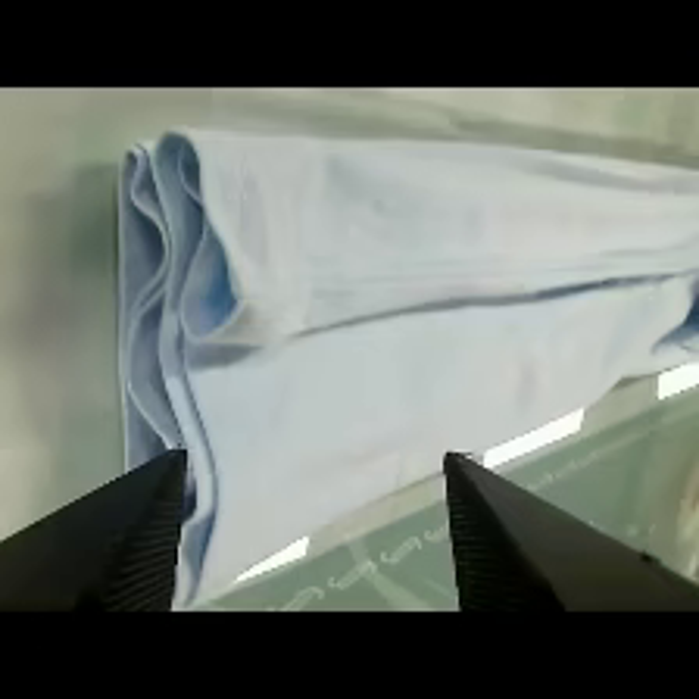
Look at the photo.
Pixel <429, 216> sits 29.6 cm from the camera.
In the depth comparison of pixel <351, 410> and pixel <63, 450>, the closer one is pixel <63, 450>.
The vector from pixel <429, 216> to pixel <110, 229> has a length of 14.0 cm.
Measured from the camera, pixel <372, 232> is 27.3 cm away.
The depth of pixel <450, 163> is 29.8 cm.
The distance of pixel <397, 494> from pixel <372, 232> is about 12.1 cm.
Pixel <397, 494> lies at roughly 33.0 cm from the camera.
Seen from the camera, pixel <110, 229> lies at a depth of 19.6 cm.
